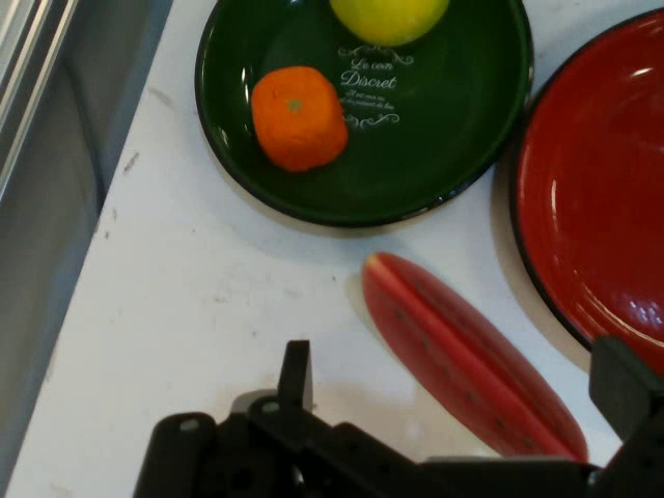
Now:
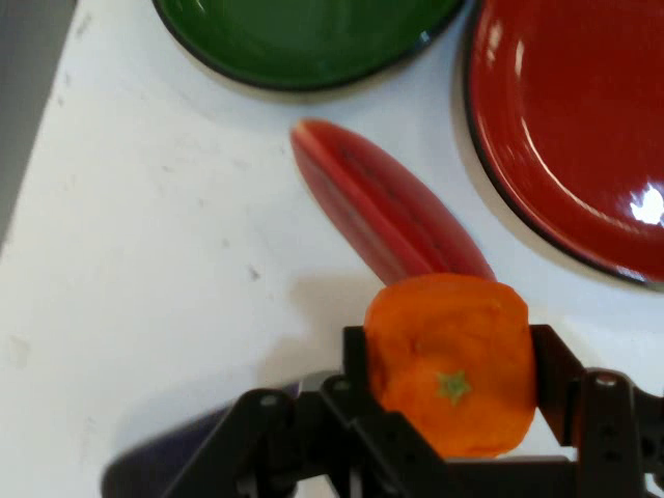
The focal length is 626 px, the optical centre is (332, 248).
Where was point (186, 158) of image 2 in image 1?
[237, 288]
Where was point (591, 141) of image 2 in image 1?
[628, 267]
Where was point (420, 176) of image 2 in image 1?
[470, 301]
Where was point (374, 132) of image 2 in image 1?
[421, 260]
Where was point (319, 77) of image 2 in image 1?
[372, 212]
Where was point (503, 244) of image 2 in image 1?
[556, 365]
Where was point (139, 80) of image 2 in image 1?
[189, 215]
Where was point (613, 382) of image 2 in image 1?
on the gripper
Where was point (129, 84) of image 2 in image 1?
[178, 219]
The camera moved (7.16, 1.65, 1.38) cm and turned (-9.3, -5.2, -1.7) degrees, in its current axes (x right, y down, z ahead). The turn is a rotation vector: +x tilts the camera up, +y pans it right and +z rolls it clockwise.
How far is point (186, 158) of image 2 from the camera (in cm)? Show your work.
In image 1: (237, 288)
Lens distortion: small
Corrected for the turn = (237, 288) rotated by (9.3, 5.2, 1.7) degrees = (295, 184)
Disparity in x = 295 - 186 = 109 px
Pixels from centre = 295 - 332 = -37 px
Depth = (focal length * move right - pixels from centre * move ahead) / disparity = (626 * 7.16 - (-37) * 1.38) / 109 = (4482.16 - (-51.06)) / 109 = 4533.22 / 109 = 41.6 cm
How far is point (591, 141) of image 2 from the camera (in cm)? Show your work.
In image 1: (628, 267)
Lens distortion: small
Corrected for the turn = (628, 267) rotated by (9.3, 5.2, 1.7) degrees = (704, 173)
Disparity in x = 704 - 591 = 113 px
Pixels from centre = 704 - 332 = 372 px
Depth = (focal length * move right - pixels from centre * move ahead) / disparity = (626 * 7.16 - 372 * 1.38) / 113 = (4482.16 - 513.36) / 113 = 3968.8 / 113 = 35.1 cm
